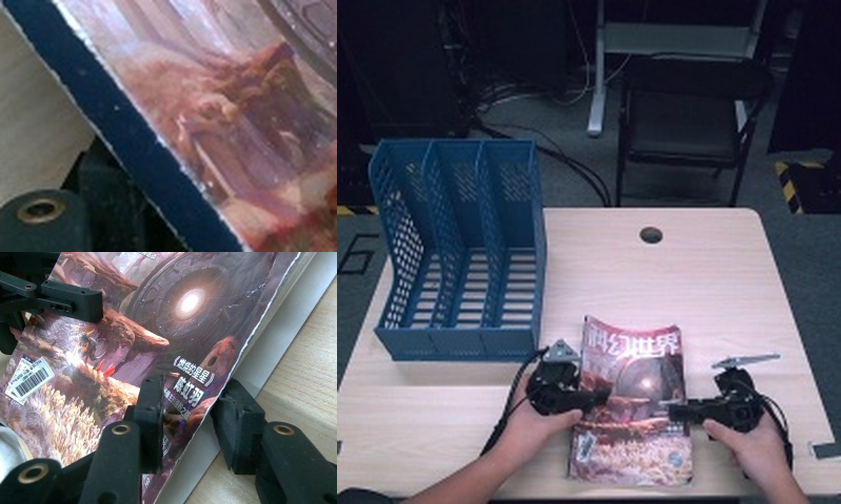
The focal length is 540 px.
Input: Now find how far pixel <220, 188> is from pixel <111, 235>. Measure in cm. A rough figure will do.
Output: ~2 cm
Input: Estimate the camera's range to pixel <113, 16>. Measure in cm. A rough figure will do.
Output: ~9 cm
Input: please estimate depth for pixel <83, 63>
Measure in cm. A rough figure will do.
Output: ~7 cm
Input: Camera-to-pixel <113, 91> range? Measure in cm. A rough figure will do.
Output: ~7 cm
